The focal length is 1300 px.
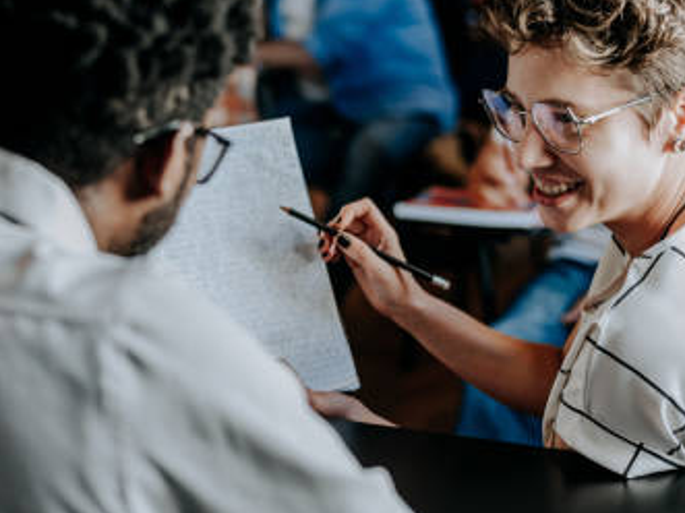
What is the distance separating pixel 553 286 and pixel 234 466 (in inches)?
71.8

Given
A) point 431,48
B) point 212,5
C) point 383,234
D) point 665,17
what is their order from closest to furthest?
point 212,5, point 665,17, point 383,234, point 431,48

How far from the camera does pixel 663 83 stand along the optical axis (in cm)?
143

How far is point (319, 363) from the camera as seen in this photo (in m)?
1.60

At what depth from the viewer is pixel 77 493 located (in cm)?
72

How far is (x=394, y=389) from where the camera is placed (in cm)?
368

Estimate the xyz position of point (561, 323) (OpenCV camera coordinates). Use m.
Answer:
(0.40, 0.12, 2.44)

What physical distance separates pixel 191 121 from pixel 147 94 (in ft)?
0.21

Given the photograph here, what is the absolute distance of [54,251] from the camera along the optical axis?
77 cm

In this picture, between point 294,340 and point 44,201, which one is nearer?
point 44,201

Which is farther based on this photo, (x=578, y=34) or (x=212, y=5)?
(x=578, y=34)

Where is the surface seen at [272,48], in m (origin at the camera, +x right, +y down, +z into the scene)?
(-0.21, -0.62, 3.87)

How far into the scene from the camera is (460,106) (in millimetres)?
4814

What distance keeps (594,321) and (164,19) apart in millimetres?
723

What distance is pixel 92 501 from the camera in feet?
2.38

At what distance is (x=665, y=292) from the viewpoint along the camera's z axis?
1.37 meters

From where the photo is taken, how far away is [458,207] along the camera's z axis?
3014mm

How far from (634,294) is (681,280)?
5 cm

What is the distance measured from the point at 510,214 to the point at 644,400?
1.62 metres

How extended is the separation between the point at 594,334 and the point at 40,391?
0.79 metres

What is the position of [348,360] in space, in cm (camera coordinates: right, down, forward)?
(1, 13, 161)

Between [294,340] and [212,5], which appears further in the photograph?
[294,340]

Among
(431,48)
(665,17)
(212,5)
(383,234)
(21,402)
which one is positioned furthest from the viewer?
(431,48)
